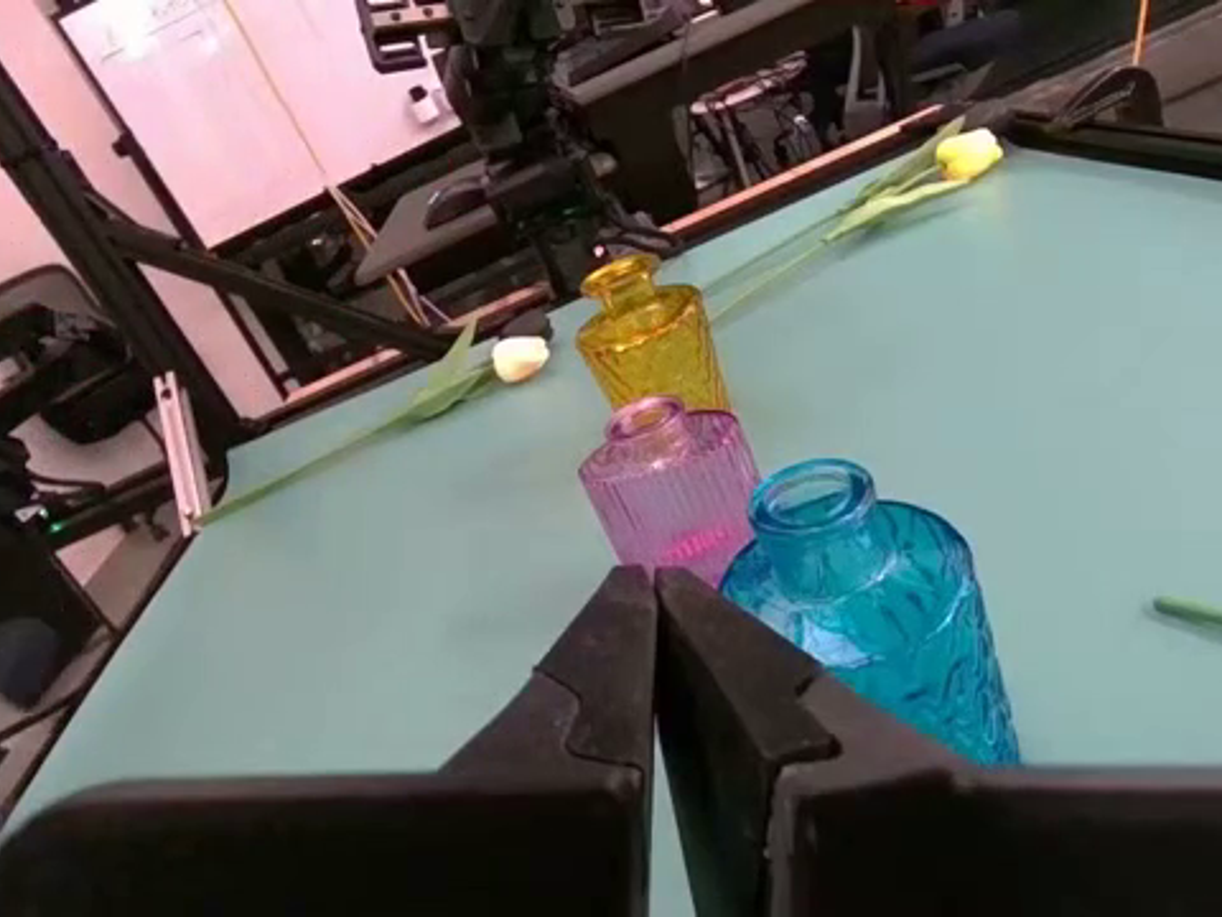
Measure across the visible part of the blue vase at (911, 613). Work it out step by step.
Real span: about 7.4 cm
Edges: (752, 507), (998, 671)
Span in the image = sqrt((998 - 752)^2 + (671 - 507)^2) = 296 px
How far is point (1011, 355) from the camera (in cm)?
40.4
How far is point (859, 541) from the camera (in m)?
0.184
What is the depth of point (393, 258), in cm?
103.0
